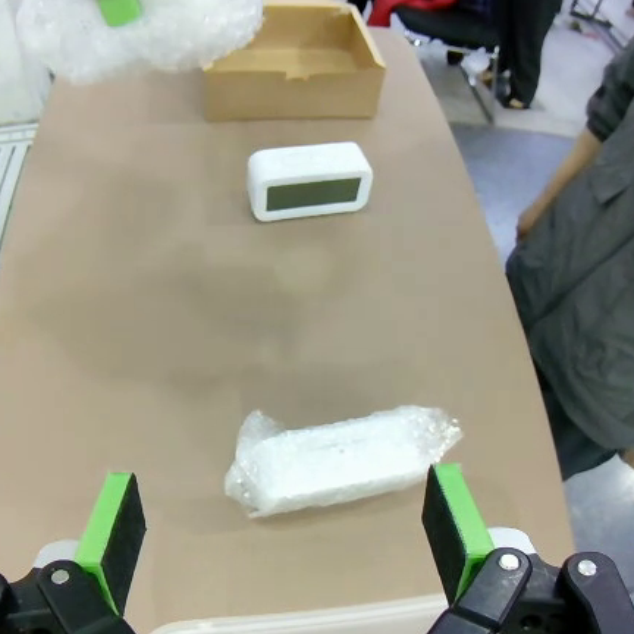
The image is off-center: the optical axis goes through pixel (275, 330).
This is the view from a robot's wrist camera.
What would the coordinates of the clock be in the camera's reference frame (x right, y down, z forward), in cm?
(5.4, -16.6, 57.0)
